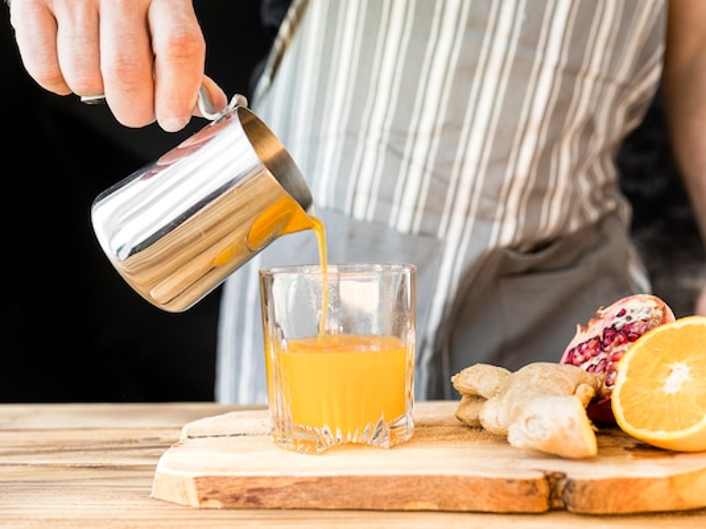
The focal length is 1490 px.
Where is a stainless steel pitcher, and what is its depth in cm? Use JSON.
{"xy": [202, 207], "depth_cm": 78.4}
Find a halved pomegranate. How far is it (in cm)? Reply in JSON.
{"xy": [612, 342], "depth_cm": 84.9}
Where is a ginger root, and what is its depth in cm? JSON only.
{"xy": [531, 405], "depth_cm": 74.6}
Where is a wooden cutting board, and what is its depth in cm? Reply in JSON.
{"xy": [433, 472], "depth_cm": 73.6}
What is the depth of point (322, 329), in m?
0.804
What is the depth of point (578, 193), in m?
1.121
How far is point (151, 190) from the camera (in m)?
0.793
